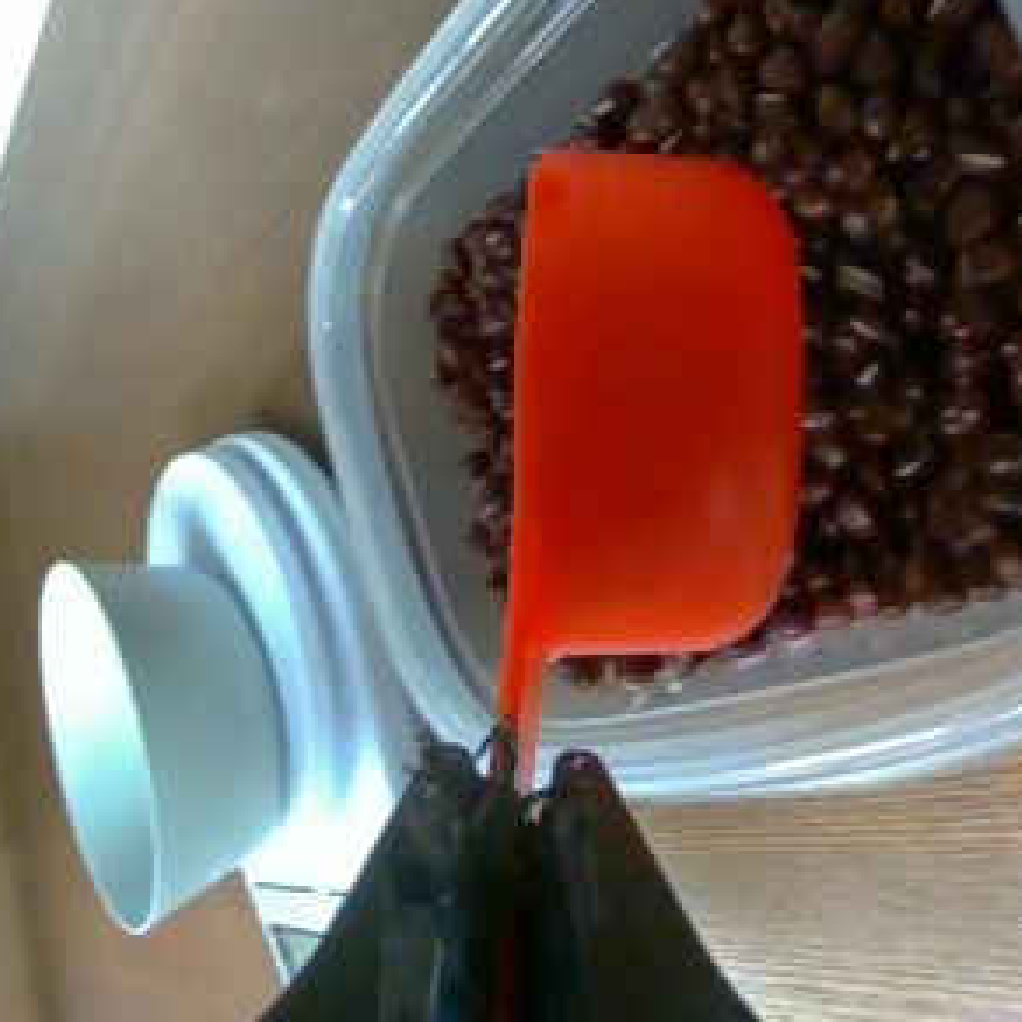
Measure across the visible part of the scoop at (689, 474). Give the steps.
Physical span ≈ 2.6 cm
Opposite edges: (514, 467), (801, 479)
Apparent span = √((801 − 514)² + (479 − 467)²) = 287 px
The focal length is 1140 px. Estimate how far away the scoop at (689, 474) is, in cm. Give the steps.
Depth = focal length × physical span / apparent span = 1140 × 2.6 / 287 = 10.3 cm
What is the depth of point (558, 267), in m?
0.101
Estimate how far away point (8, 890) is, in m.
1.038
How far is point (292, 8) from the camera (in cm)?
38.3
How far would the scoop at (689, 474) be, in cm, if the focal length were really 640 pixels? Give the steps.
Depth = focal length × physical span / apparent span = 640 × 2.6 / 287 = 5.8 cm
